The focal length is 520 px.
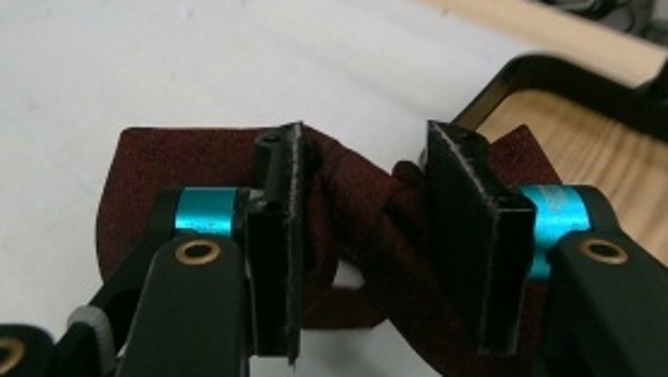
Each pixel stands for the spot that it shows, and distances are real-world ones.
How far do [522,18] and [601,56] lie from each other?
51 mm

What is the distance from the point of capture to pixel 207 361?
5.2 cm

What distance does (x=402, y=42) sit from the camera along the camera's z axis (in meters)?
0.279

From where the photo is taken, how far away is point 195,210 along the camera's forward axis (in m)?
0.078

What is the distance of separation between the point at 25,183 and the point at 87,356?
7.52 inches

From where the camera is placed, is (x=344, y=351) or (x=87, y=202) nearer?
(x=344, y=351)

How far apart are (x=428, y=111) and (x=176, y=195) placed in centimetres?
18.2

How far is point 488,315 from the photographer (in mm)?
82

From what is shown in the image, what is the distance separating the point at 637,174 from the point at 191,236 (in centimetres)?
19.4

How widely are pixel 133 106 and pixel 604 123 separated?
0.216m

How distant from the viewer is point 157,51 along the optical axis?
27.8 cm

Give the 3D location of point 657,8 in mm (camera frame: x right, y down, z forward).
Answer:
(815, -456, 1315)

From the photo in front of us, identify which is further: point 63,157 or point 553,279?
point 63,157

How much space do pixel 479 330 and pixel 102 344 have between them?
2.16 inches

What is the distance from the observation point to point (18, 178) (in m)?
0.223

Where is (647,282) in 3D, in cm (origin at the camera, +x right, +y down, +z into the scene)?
(3.7, 1.1, 6.4)

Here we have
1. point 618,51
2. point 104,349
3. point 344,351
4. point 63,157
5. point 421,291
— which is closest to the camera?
point 104,349

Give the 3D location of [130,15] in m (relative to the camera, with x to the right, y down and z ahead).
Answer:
(-0.122, -0.104, 0.301)

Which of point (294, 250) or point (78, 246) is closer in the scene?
point (294, 250)

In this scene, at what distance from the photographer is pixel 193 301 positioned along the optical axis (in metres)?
0.060

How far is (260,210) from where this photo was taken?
2.97 inches

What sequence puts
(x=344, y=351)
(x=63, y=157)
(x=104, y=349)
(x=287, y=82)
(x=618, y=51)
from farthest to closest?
(x=618, y=51) > (x=287, y=82) > (x=63, y=157) > (x=344, y=351) > (x=104, y=349)

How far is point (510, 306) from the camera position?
3.19 inches
